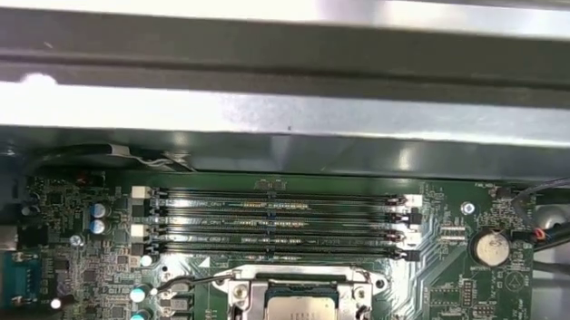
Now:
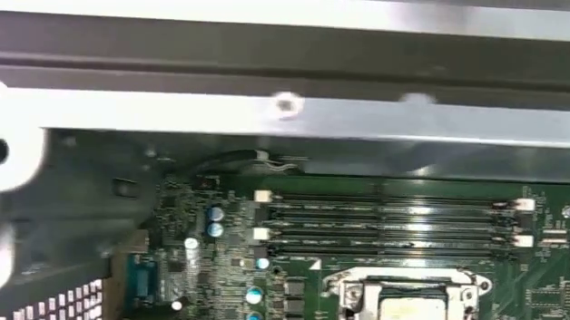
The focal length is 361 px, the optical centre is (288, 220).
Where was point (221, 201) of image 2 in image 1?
[107, 198]
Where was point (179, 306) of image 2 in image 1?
[58, 304]
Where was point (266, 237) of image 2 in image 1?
[143, 233]
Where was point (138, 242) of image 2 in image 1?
[3, 239]
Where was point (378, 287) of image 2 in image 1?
[266, 286]
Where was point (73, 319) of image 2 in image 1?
out of view
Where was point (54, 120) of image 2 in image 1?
out of view
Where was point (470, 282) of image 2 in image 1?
[364, 280]
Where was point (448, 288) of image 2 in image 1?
[339, 287]
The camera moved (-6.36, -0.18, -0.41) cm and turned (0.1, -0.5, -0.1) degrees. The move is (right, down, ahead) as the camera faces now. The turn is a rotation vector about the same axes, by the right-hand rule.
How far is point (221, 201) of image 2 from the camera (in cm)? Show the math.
Same point in image 1: (107, 198)
Lens distortion: small
Without the rotation = (107, 198) rotated by (-0.1, 0.5, 0.1) degrees = (111, 198)
Disparity in x = 111 - 221 = -110 px
Pixels from centre = 111 - 288 = -177 px
Depth = (focal length * move right - pixels from centre * move ahead) / disparity = (361 * (-6.36) - (-177) * (-0.41)) / (-110) = (-2295.96 - 72.57) / (-110) = -2368.53 / (-110) = 21.5 cm
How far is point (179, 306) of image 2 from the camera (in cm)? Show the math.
Same point in image 1: (58, 304)
Lens distortion: small
Without the rotation = (58, 304) rotated by (-0.1, 0.5, 0.1) degrees = (62, 304)
Disparity in x = 62 - 179 = -117 px
Pixels from centre = 62 - 288 = -226 px
Depth = (focal length * move right - pixels from centre * move ahead) / disparity = (361 * (-6.36) - (-226) * (-0.41)) / (-117) = (-2295.96 - 92.66) / (-117) = -2388.62 / (-117) = 20.4 cm
